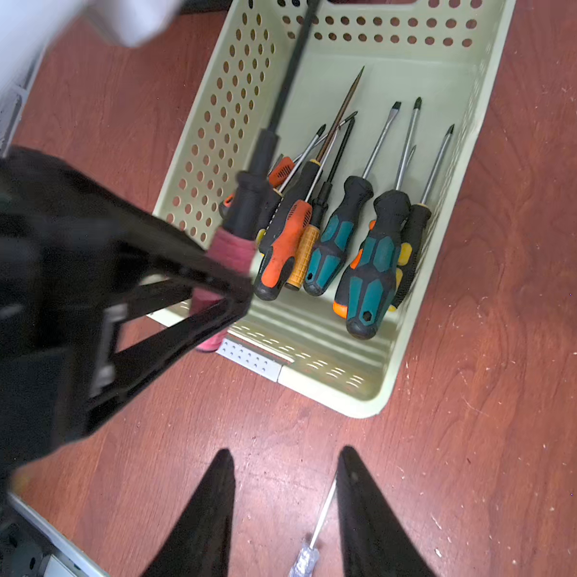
**Question:** Project the fingertip-to-long-shafted screwdriver at pixel 411,235 vector onto the approach axis: how long is it?
**Answer:** Still 0.183 m.

**Question:** Determine the lateral and vertical displacement of the end effector required to align it with the long-shafted screwdriver at pixel 411,235 in the end effector's frame.
**Answer:** Roughly 0.092 m to the right and 0.007 m up.

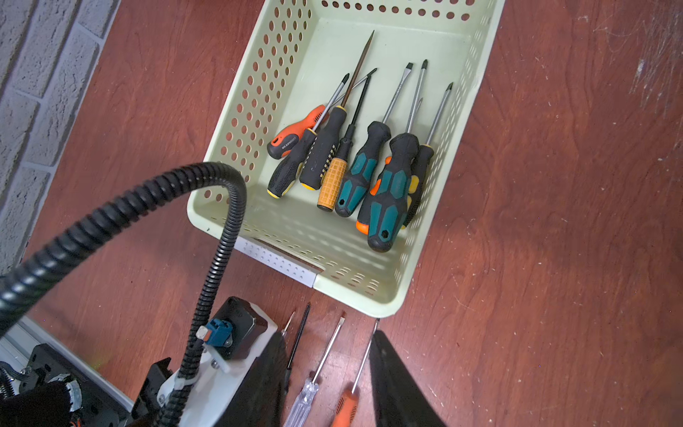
**Question:** Project the fingertip-to-long-shafted screwdriver at pixel 356,178 vector onto the approach axis: how long is it?
**Answer:** Still 0.172 m.

**Question:** Determine the lateral and vertical displacement of the end effector required to align it with the long-shafted screwdriver at pixel 356,178 in the end effector's frame.
**Answer:** Roughly 0.023 m to the right and 0.006 m up.

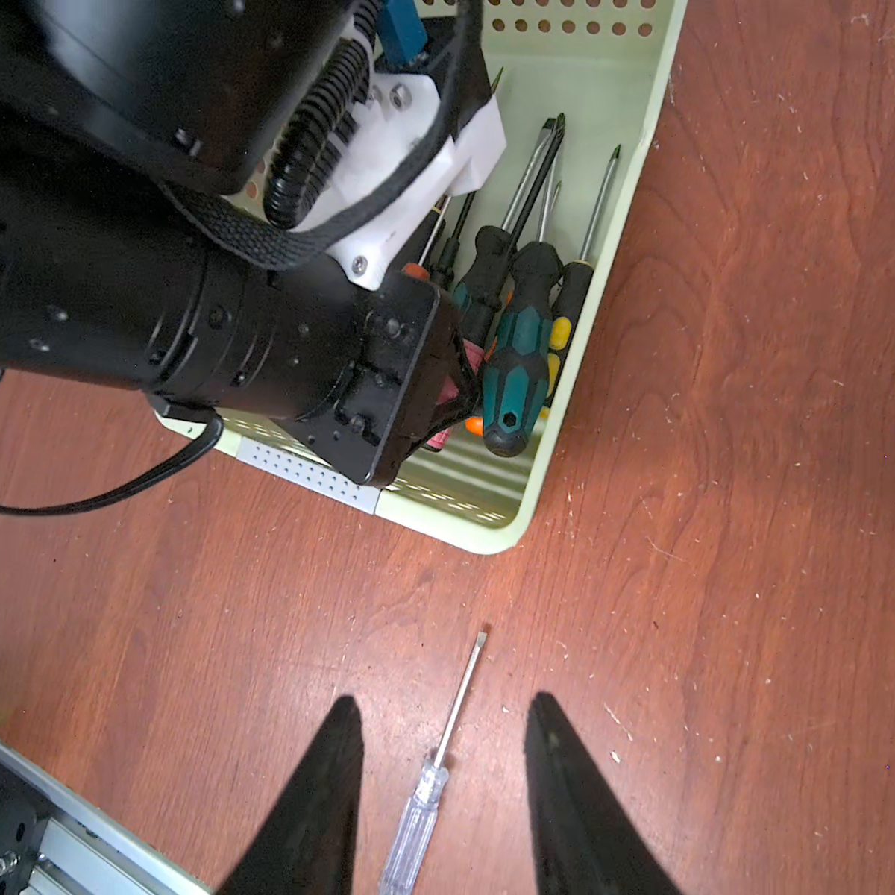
**Question:** Project the fingertip-to-screwdriver at pixel 420,815 vector onto the approach axis: how long is it?
**Answer:** Still 0.096 m.

**Question:** Determine the lateral and vertical displacement of the end effector required to align it with the screwdriver at pixel 420,815 in the end effector's frame.
**Answer:** Roughly 0.019 m to the left and 0.202 m down.

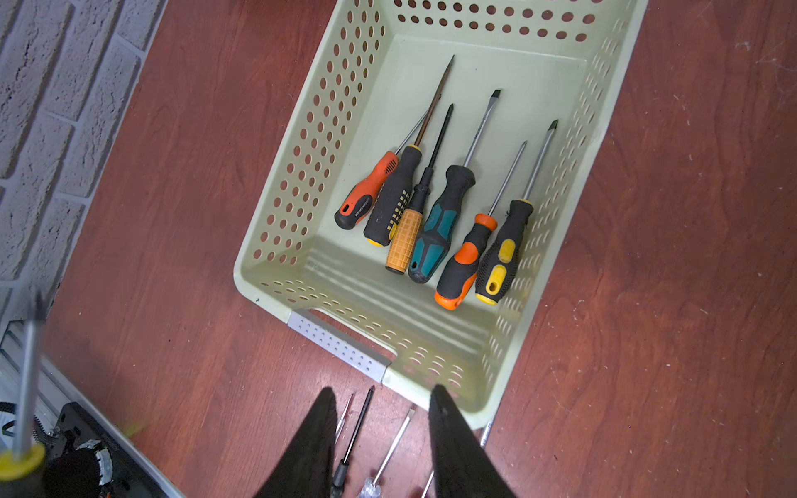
**Question:** Project the fingertip-to-orange-and-black screwdriver at pixel 458,277 vector onto the approach axis: how long is it?
**Answer:** Still 0.129 m.

**Question:** Determine the lateral and vertical displacement of the end effector required to align it with the orange-handled screwdriver at pixel 358,203 in the end effector's frame.
**Answer:** Roughly 0.031 m to the left and 0.003 m up.

